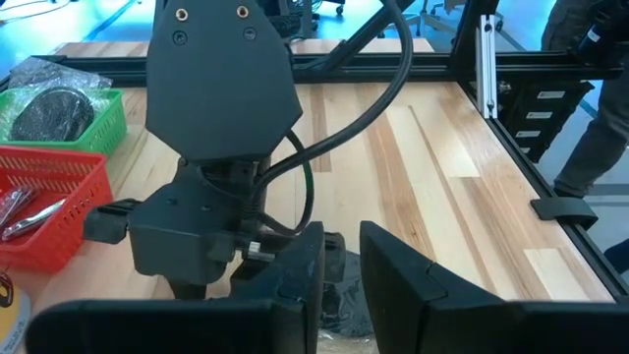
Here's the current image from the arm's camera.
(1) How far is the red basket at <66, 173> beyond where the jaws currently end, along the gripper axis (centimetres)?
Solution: Close to 21.8 centimetres.
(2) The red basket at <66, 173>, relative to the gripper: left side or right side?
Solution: Should be left.
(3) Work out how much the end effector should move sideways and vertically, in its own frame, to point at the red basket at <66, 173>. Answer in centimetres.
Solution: Move 27.6 centimetres to the left and 5.1 centimetres down.
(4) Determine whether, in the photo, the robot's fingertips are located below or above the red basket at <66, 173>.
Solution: The robot's fingertips appear below the red basket at <66, 173> in the photo.
